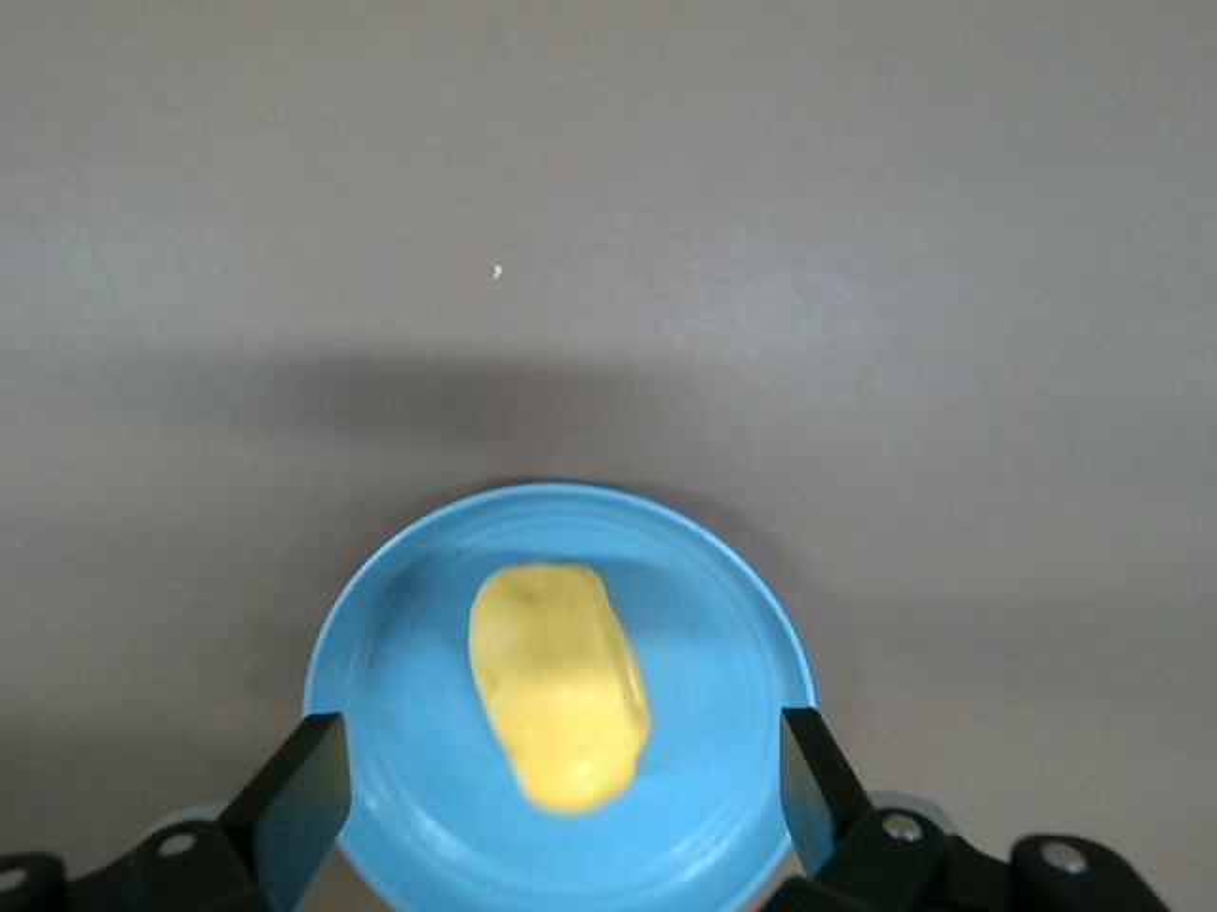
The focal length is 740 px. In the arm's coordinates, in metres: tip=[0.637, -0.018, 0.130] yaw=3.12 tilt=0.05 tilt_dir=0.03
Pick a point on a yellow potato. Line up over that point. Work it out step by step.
Yellow potato: pixel (552, 656)
Where the gripper would land: (593, 594)
Offset right in the image ≈ -0.014 m
Offset up in the image ≈ -0.018 m
Image right, in the arm's axes = (cos(yaw), sin(yaw)) = (cos(3.12), sin(3.12)) = (-1.000, 0.022)
Image up, in the arm's axes = (-sin(yaw), cos(yaw)) = (-0.022, -1.000)
Move = offset right · image right + offset up · image up = -0.014 · (-1.000, 0.022) + (-0.018) · (-0.022, -1.000) = (0.014, 0.018) m
Target = tip + move = (0.637, -0.018) + (0.014, 0.018) = (0.651, 0.000) m
Length of the move = √(0.014² + 0.018²) = 0.023 m
Lined up before moving (within 0.02 m)? 0.023 ≥ 0.02, so no
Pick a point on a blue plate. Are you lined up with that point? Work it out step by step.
Blue plate: pixel (442, 835)
Where the gripper would land: (593, 594)
Offset right in the image ≈ -0.067 m
Offset up in the image ≈ -0.111 m
Image right, in the arm's axes = (cos(yaw), sin(yaw)) = (cos(3.12), sin(3.12)) = (-1.000, 0.022)
Image up, in the arm's axes = (-sin(yaw), cos(yaw)) = (-0.022, -1.000)
Move = offset right · image right + offset up · image up = -0.067 · (-1.000, 0.022) + (-0.111) · (-0.022, -1.000) = (0.069, 0.110) m
Target = tip + move = (0.637, -0.018) + (0.069, 0.110) = (0.706, 0.092) m
Length of the move = √(0.069² + 0.110²) = 0.130 m
Lined up (within 0.02 m)? 0.130 ≥ 0.02, so no
